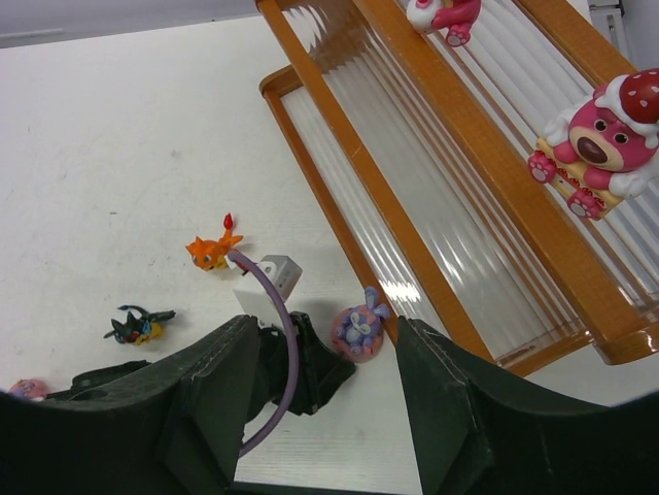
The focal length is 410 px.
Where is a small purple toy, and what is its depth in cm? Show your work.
Location: (357, 339)
Endpoints: (346, 309), (380, 346)
Apparent span = √((380 − 346)² + (346 − 309)²) = 50 px
True span ≈ 5.6 cm
Depth = focal length × true span ÷ apparent span = 410 × 5.6 ÷ 50 = 45.9 cm
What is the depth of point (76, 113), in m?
0.69
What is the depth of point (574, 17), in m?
0.24
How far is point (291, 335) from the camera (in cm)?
35.8
